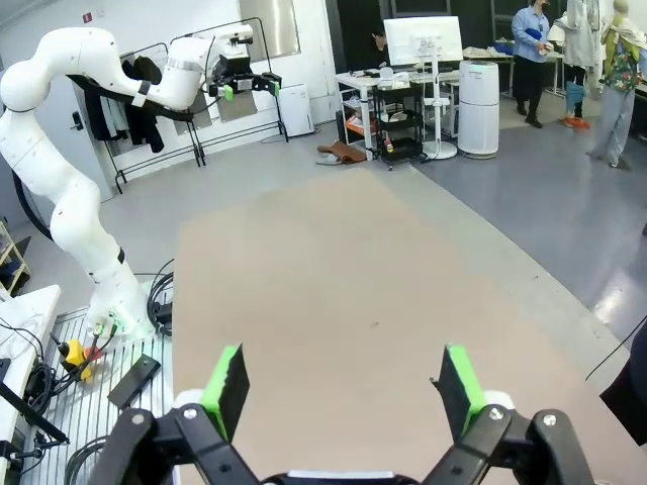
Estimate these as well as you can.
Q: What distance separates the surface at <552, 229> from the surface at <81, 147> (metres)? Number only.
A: 4.30
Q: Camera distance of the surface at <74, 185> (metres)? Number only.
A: 0.64
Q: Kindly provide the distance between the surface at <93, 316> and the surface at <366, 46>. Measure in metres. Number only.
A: 3.87
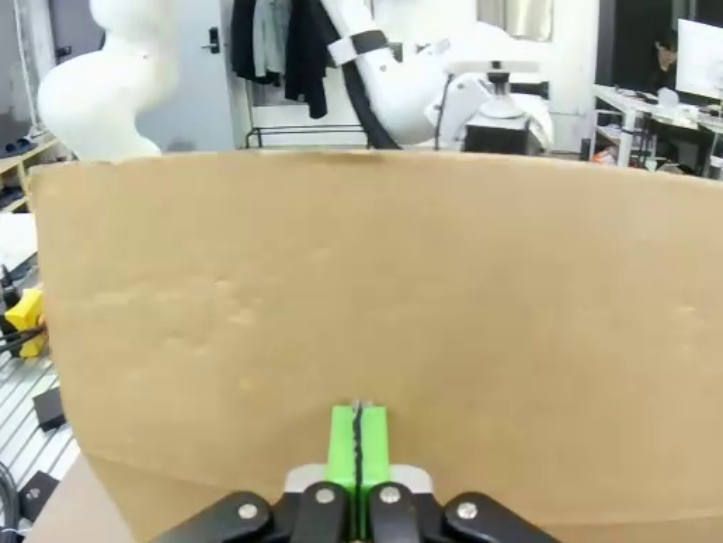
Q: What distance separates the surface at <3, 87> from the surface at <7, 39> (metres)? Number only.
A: 0.35
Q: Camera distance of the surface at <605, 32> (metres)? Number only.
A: 3.14
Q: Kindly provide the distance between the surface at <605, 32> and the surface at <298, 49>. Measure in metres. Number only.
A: 2.31
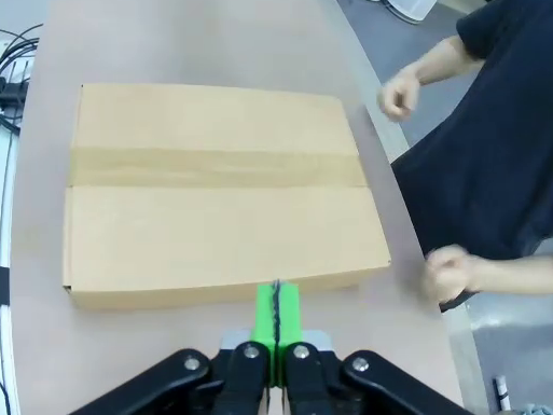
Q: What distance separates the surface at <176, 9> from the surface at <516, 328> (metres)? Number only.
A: 2.20
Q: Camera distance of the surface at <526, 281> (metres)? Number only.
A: 0.51
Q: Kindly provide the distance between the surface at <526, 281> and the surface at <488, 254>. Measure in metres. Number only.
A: 0.09
